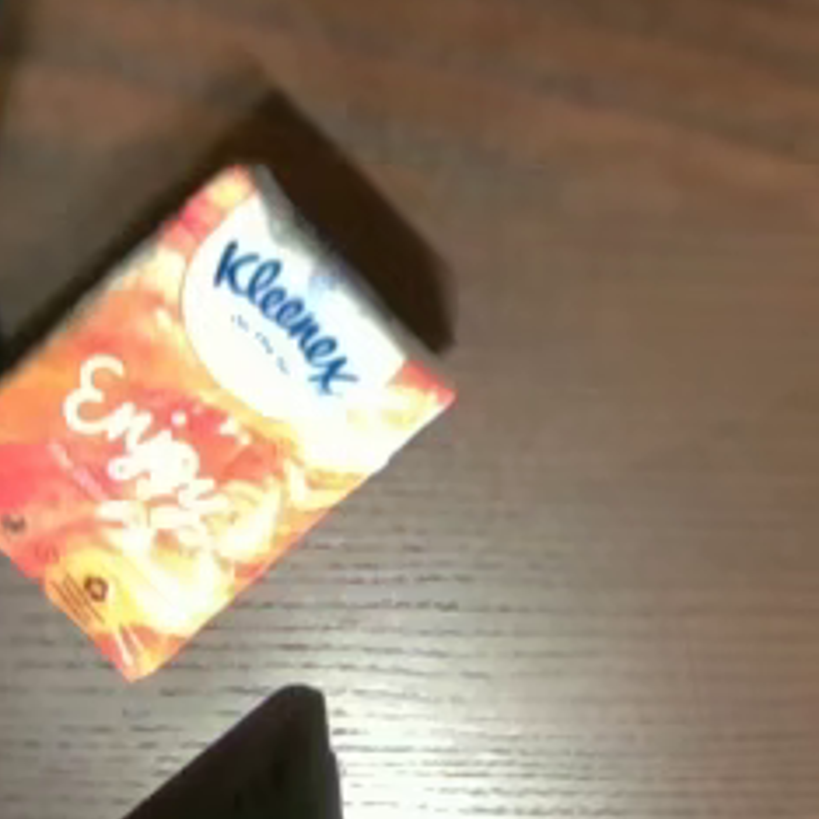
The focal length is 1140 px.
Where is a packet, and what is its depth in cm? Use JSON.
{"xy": [232, 386], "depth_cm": 18.0}
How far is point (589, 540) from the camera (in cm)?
22.9
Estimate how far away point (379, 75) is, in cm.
20.6
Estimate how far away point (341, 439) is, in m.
0.18
